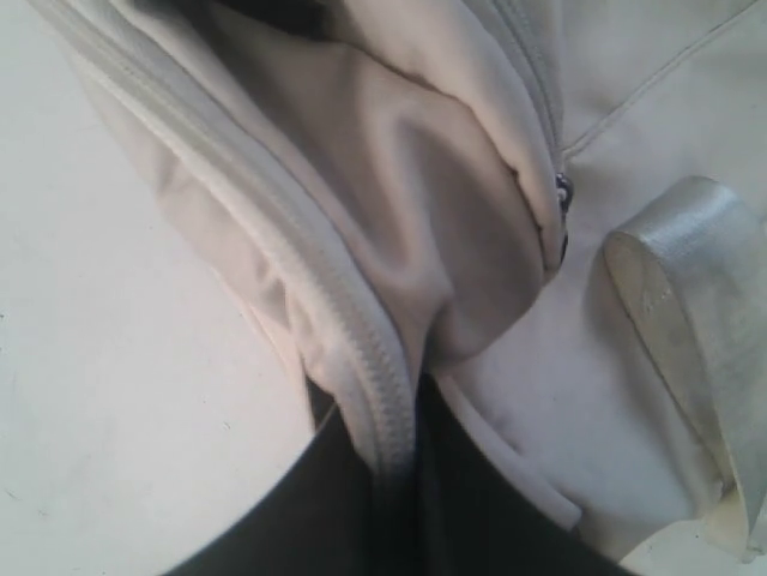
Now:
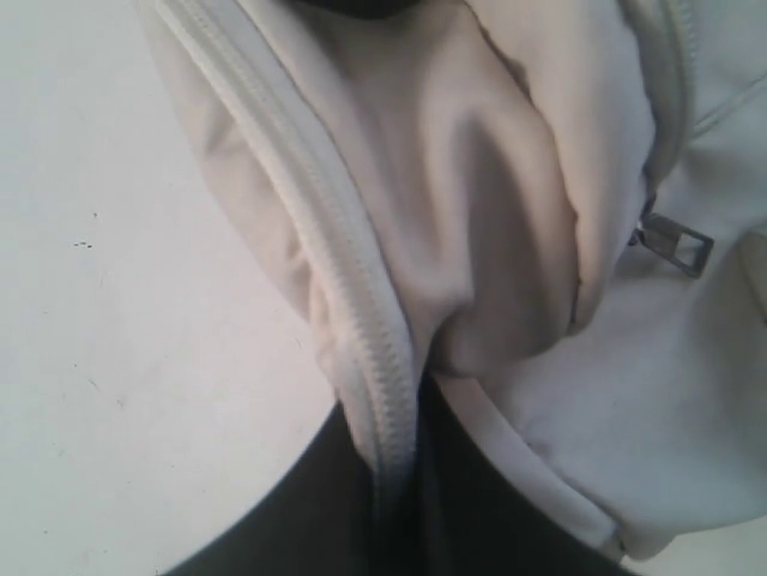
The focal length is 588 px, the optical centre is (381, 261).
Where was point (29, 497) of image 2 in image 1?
out of view
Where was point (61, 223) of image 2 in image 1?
out of view
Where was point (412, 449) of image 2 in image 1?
on the gripper
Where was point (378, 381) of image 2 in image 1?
moved
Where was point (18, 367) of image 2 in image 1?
out of view
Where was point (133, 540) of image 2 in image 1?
out of view
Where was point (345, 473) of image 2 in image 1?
on the gripper
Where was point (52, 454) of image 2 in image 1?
out of view
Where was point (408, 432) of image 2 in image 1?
on the gripper
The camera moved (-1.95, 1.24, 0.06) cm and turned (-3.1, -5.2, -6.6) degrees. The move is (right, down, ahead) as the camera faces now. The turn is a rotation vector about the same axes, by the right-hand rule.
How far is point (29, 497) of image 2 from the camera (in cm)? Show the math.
Same point in image 1: out of view, so can't triangulate
Depth ≈ 27.7 cm
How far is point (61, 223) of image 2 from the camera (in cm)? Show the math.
Same point in image 1: out of view, so can't triangulate
Depth ≈ 29.4 cm
